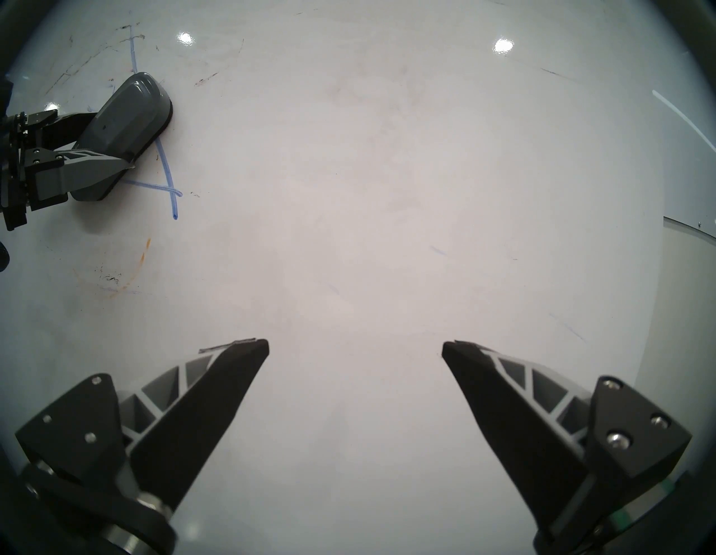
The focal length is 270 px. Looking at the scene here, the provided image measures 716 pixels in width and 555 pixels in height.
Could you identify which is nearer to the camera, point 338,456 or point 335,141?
point 335,141

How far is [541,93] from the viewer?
190 millimetres

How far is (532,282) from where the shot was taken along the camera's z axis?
0.21 metres

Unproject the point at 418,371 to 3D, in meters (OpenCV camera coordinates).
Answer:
(0.053, 0.081, 0.217)

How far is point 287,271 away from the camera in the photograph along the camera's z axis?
0.21m

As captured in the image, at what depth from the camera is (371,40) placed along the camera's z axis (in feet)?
0.63

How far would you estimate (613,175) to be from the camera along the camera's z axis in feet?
0.64

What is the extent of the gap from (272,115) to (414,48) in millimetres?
123

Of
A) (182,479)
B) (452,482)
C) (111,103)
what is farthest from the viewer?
(452,482)

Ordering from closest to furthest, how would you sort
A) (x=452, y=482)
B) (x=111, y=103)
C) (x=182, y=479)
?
(x=182, y=479) → (x=111, y=103) → (x=452, y=482)

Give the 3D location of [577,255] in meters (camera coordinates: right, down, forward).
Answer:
(0.185, -0.014, 0.203)

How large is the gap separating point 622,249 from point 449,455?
23.8cm

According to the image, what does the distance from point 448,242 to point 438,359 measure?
3.72 inches

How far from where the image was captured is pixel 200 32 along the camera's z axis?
0.19 metres

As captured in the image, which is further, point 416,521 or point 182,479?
point 416,521

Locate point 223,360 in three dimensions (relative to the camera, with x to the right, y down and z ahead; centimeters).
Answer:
(-4.3, 2.9, 8.5)

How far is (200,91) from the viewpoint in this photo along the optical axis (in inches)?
7.86

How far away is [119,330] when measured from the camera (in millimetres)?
223

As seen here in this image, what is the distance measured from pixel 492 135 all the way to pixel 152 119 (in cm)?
26.4

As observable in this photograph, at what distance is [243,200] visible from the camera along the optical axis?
208 mm

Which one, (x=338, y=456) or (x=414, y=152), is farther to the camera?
(x=338, y=456)

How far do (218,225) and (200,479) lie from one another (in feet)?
0.82

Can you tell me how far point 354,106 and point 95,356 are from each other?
335 millimetres
